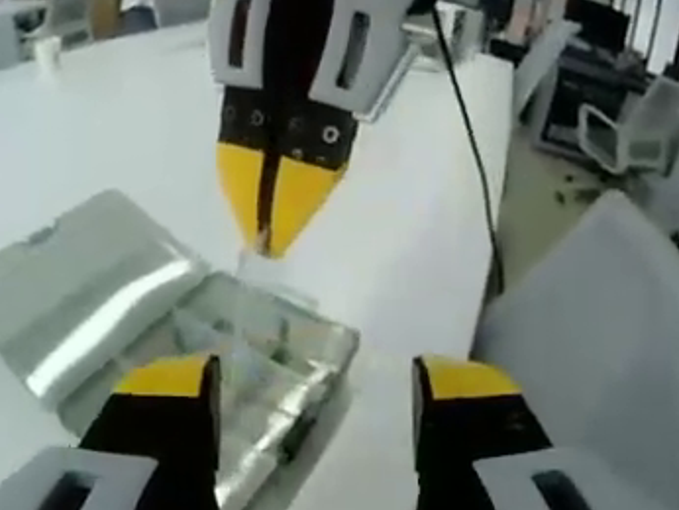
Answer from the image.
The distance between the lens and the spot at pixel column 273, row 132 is 5.6 inches.
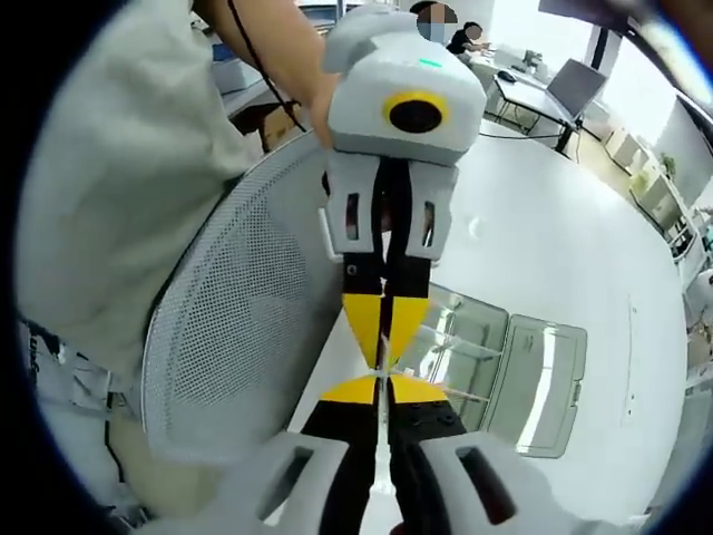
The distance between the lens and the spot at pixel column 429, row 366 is 10.2 inches.
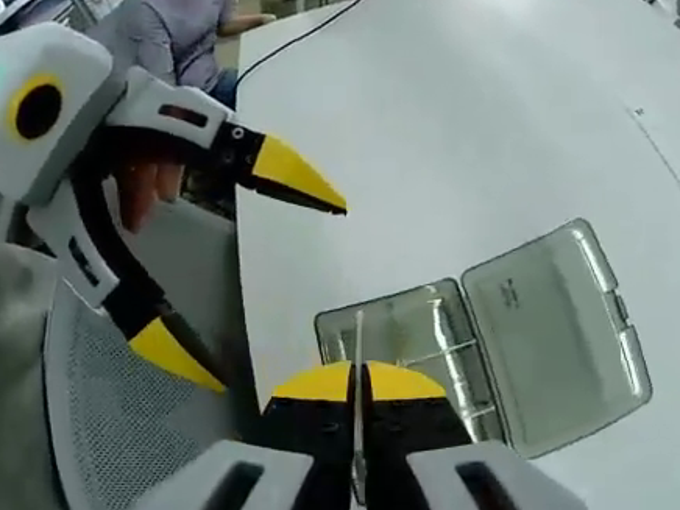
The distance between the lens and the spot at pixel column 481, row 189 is 12.5 inches.
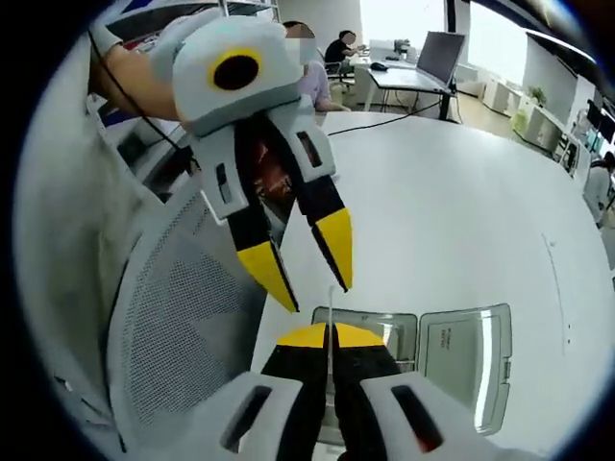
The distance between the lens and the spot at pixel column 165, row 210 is 7.5 inches.
